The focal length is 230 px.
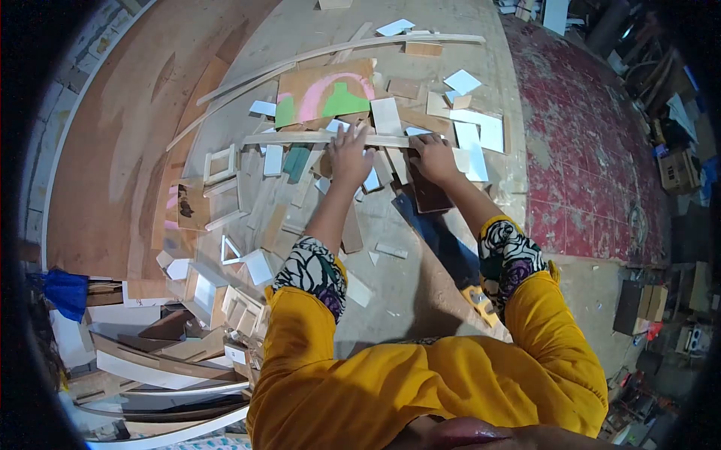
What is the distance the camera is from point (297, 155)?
553 millimetres

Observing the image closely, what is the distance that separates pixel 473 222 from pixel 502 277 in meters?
0.126

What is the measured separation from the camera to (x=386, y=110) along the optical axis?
0.546m

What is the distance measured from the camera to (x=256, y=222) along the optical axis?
578 mm

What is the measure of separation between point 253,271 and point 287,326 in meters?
0.352

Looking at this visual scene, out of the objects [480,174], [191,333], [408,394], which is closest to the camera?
[408,394]

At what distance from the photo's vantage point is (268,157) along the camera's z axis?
0.557 meters

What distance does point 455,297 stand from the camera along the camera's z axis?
53.1cm

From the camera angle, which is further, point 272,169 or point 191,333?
point 191,333

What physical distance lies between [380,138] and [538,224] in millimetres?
1132

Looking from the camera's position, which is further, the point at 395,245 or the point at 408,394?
the point at 395,245

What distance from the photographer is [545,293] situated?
239mm

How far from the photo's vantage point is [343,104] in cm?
57.8

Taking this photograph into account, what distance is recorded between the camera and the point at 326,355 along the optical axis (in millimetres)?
273

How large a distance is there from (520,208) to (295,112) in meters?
0.688

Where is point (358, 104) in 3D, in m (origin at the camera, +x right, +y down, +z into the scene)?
(-0.042, -0.361, 0.576)

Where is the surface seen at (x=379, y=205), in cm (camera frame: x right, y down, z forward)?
(1.6, -6.8, 56.4)

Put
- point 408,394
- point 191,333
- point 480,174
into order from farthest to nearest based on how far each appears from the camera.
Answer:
point 191,333, point 480,174, point 408,394

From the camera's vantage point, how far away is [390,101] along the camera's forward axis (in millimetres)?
549

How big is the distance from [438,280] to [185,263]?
0.763 m

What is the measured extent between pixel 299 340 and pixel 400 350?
16.7 centimetres

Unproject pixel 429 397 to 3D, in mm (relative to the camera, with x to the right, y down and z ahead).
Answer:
(61, 178, 198)

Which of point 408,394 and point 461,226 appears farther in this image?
point 461,226
